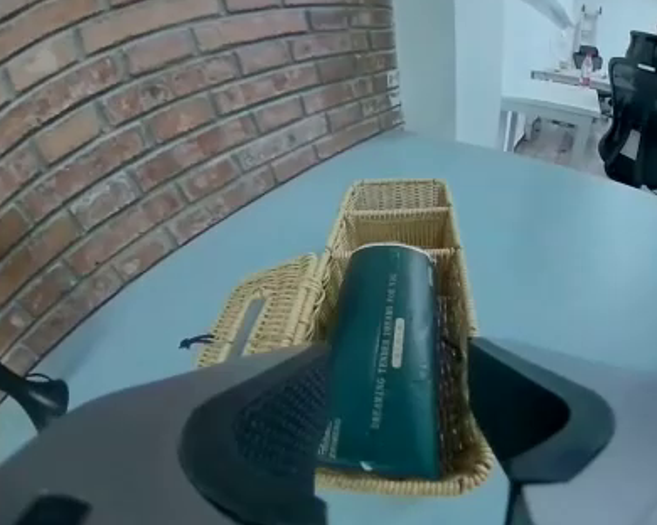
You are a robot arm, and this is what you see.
Camera distance of the spot at pixel (491, 9)?
Answer:
Approximately 435 millimetres.
Is the spot at pixel (551, 115) out past 300 millimetres from the camera? Reply YES or NO.
Answer:
YES.
Let me check the distance from the basket at (396, 199) to the packet at (386, 360).
Answer:
Approximately 233 millimetres.
Estimate the distance that separates the spot at pixel (376, 184) and the spot at pixel (578, 187).
Answer:
Approximately 416 millimetres.
Tell me how far it is between the spot at pixel (551, 115) and the spot at pixel (560, 137).
Answer:
Approximately 1866 millimetres.
how much farther is the spot at pixel (497, 296) compared to the packet at (386, 360)
Answer:
Approximately 113 millimetres.
